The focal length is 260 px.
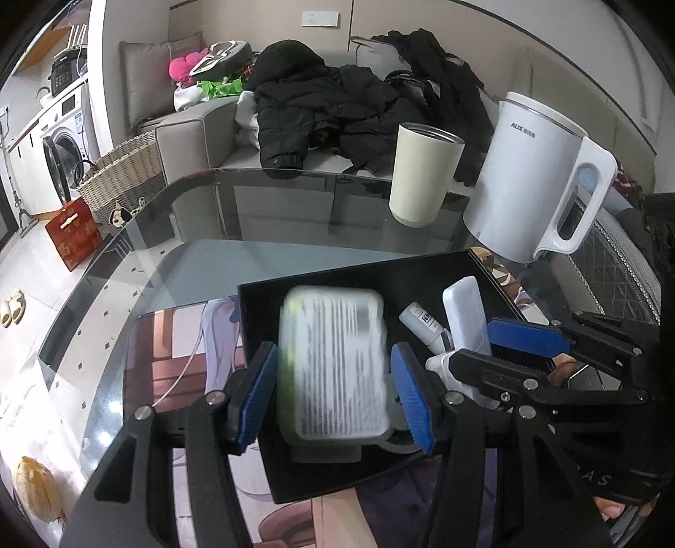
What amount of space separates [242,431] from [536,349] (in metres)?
0.157

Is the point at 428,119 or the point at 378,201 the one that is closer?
the point at 378,201

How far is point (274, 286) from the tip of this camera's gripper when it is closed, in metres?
0.049

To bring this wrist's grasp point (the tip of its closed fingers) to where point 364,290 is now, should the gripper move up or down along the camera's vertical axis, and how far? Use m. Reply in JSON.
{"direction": "up", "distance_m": 0.029}

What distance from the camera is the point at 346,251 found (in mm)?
293

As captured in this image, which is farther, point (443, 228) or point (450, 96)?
point (450, 96)

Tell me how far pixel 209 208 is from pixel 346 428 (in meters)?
0.372

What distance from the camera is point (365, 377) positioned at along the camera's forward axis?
0.108m

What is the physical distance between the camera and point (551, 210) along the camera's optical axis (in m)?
0.243

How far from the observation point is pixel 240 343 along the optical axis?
0.194 metres

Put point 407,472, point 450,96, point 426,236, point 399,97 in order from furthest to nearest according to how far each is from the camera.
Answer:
point 399,97, point 450,96, point 426,236, point 407,472

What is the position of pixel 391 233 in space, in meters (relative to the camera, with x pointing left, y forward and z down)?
(-0.071, 0.323, -0.060)

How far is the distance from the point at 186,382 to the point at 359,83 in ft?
3.031

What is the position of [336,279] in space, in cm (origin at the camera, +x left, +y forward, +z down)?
(0.0, 15.2, -0.1)

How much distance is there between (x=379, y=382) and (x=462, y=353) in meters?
0.045

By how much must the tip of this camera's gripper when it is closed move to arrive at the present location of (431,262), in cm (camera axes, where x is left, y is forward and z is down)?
(-6.6, 4.0, -4.7)

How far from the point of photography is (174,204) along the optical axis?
14.40 inches

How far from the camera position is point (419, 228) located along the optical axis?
334mm

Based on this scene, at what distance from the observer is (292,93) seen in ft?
2.301

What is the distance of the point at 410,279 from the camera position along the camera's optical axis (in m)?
0.159

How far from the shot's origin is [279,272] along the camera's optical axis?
0.258 m

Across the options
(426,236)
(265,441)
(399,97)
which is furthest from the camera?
(399,97)

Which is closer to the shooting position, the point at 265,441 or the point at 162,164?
the point at 265,441

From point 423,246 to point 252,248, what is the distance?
20.7 centimetres

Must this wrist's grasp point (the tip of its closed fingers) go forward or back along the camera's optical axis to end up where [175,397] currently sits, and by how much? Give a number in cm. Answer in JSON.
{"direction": "forward", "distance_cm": 2.3}

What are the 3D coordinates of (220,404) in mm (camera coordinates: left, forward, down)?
(38, 71, 40)

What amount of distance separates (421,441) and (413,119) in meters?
0.763
